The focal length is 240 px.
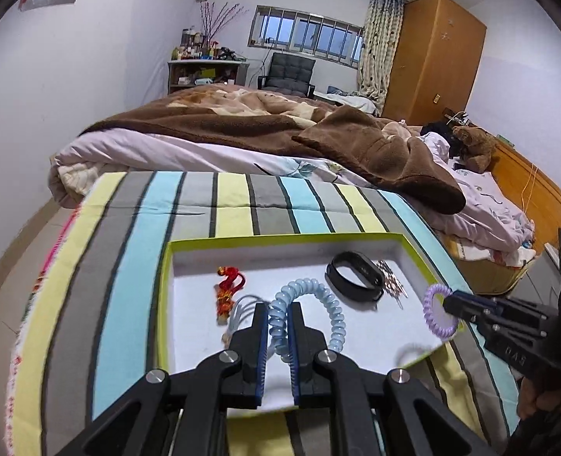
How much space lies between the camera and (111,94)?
1.132m

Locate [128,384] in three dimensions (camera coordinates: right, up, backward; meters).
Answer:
(-0.114, -0.113, -0.121)

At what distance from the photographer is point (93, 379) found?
0.111 metres

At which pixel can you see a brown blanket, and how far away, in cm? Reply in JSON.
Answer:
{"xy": [240, 124], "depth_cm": 66.2}

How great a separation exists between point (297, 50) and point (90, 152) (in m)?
2.485

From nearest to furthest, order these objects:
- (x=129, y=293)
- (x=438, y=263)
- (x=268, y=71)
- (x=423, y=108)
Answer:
(x=129, y=293) < (x=438, y=263) < (x=423, y=108) < (x=268, y=71)

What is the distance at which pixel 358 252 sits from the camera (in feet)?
0.864

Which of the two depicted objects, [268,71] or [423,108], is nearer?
[423,108]

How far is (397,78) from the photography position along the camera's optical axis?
179.2 cm

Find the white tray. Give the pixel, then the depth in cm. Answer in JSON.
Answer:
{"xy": [408, 248], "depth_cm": 27.5}

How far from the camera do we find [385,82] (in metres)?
1.978

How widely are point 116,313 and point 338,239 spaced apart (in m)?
0.237

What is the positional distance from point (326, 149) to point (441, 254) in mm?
407

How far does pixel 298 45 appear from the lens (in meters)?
2.034

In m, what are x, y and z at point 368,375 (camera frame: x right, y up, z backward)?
(0.029, -0.048, -0.063)

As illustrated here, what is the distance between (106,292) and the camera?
0.174 meters

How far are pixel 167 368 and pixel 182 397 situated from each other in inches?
3.59

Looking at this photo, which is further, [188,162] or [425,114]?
[425,114]

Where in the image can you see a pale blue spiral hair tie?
[311, 311]

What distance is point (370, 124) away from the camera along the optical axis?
73.5cm
